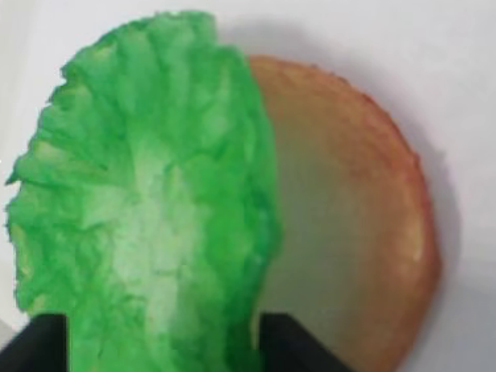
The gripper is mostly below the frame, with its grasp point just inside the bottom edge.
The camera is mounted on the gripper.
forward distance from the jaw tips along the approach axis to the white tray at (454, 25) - 4.6 centimeters
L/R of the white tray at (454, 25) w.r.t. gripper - right
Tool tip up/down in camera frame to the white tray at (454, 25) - up
